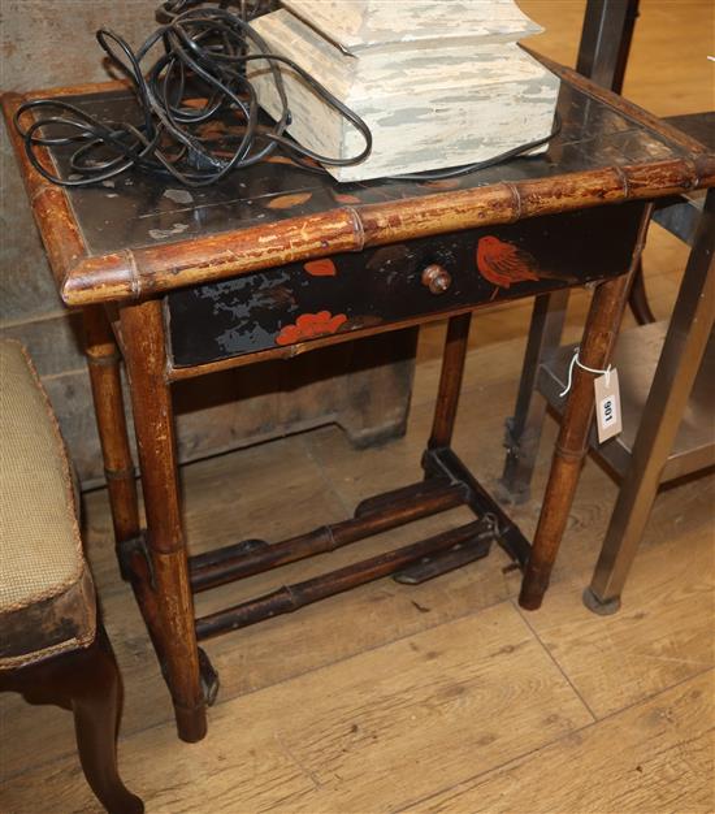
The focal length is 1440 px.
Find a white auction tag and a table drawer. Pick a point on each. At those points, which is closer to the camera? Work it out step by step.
White auction tag: pixel (607, 406), depth ≈ 173.7 cm
Table drawer: pixel (397, 281), depth ≈ 143.4 cm
Compare the depths: 143.4 < 173.7
Closer: table drawer
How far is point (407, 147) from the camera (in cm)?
143.1
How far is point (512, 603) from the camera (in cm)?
198.0
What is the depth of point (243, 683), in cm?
184.4
